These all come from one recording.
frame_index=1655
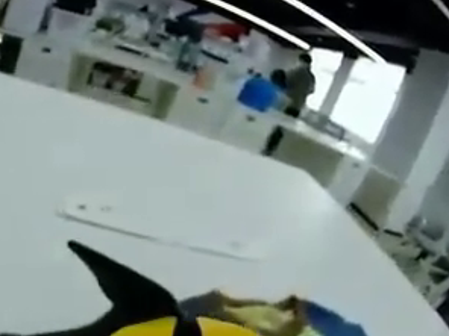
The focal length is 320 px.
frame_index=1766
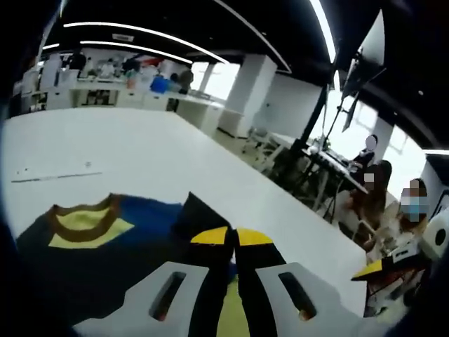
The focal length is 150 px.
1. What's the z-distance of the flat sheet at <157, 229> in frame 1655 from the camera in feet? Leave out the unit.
1.4
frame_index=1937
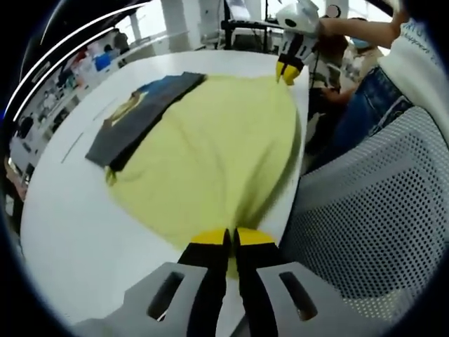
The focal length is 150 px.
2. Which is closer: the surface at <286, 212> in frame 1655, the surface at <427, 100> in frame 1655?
surface at <286, 212> in frame 1655
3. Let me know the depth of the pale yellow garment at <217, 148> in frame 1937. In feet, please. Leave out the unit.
0.6
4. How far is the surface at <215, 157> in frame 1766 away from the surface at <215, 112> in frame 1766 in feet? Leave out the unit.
8.6
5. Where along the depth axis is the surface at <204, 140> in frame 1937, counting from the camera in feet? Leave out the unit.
0.7
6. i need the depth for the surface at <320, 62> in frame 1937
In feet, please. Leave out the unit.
3.4
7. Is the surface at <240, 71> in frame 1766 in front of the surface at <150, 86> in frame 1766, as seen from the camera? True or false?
false
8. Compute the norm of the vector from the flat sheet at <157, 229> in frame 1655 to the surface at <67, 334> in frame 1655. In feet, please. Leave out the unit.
0.7
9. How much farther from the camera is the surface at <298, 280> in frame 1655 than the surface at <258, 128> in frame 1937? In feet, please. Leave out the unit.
0.8
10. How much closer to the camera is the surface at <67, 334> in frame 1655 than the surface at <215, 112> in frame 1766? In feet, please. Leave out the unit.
8.8
